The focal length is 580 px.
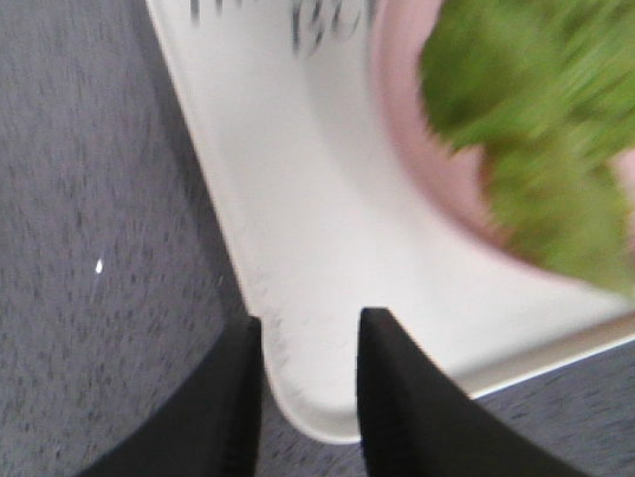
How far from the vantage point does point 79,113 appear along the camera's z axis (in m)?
0.312

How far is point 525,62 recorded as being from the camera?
263 mm

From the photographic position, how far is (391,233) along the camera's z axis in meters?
0.285

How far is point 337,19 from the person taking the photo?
30.0 centimetres

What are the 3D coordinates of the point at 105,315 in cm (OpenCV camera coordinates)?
(-10.7, 3.9, 29.5)

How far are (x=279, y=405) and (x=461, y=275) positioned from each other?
0.346 feet

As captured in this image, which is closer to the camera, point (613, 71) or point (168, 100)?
point (613, 71)

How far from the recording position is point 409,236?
284mm

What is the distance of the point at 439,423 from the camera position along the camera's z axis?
79 mm

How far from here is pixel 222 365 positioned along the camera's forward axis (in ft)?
0.300

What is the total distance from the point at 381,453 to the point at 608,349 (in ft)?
0.697

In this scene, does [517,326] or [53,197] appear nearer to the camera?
[517,326]

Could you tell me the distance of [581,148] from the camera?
25.5cm

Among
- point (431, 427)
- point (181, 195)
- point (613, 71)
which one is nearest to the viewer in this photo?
point (431, 427)

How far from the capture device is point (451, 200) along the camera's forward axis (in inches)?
10.54

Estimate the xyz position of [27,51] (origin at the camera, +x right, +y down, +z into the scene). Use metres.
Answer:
(-0.163, -0.105, 0.320)

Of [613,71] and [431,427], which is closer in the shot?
[431,427]

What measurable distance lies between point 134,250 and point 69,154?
0.214 feet

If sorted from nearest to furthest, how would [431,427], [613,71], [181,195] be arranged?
[431,427], [613,71], [181,195]

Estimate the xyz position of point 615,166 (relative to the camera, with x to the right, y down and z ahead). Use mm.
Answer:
(138, -34, 272)

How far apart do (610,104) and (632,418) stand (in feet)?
0.458

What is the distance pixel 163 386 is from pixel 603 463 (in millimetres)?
203

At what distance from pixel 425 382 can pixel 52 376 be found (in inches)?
10.07
